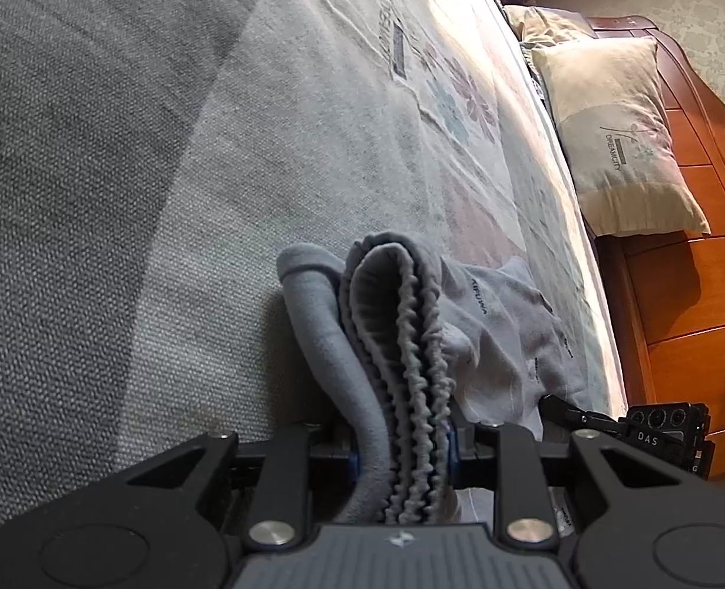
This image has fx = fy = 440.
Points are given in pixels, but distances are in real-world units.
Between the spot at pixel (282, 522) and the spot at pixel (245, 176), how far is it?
Somewhere around 11.1 cm.
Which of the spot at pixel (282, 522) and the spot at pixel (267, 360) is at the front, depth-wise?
The closer one is the spot at pixel (282, 522).
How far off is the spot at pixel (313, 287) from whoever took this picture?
12.3 cm or so.
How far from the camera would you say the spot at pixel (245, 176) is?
Looks like 14.1 cm.
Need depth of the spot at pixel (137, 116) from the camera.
10.8 cm.
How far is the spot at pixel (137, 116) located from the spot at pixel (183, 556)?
My estimate is 11.3 cm.
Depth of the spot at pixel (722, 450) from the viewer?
71.5 cm from the camera.
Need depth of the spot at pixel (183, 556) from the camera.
The depth is 5.3 cm.
